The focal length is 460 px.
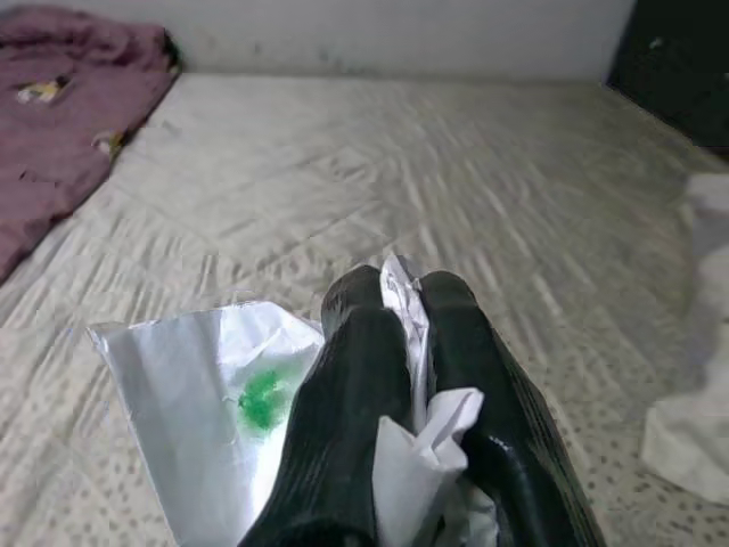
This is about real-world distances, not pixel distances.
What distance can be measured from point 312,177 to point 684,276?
0.627 metres

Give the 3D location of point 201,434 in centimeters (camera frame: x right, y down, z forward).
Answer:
(-3.4, 3.5, 9.6)

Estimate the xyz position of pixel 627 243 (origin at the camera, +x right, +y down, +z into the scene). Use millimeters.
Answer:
(430, -40, 754)

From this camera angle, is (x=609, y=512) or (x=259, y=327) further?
(x=609, y=512)

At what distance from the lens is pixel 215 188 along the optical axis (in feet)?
2.650

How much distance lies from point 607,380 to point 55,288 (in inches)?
27.35

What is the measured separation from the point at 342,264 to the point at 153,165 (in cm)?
44.8

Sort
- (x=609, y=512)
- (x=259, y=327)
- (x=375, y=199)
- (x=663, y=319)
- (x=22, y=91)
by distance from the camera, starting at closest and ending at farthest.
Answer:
(x=259, y=327)
(x=609, y=512)
(x=663, y=319)
(x=375, y=199)
(x=22, y=91)

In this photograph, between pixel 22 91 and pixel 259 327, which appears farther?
pixel 22 91

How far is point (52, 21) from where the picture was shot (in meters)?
1.104

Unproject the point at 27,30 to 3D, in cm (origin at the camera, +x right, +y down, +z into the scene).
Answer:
(-79.9, -56.4, 110.3)

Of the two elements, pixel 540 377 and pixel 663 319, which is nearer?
pixel 540 377

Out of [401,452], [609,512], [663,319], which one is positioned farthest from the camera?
[663,319]

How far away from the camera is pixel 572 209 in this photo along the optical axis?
0.824 metres

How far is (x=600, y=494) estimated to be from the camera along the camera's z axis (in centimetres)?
42.9

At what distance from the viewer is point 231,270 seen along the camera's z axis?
0.645 metres

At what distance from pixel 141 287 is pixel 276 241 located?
0.197 metres

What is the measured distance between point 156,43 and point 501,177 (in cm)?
88.7

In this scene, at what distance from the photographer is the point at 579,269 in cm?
69.2

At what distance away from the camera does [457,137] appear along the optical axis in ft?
3.371

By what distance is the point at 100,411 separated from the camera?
1.542 feet

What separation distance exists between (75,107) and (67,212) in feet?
1.203

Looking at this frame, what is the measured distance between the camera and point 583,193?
873 mm
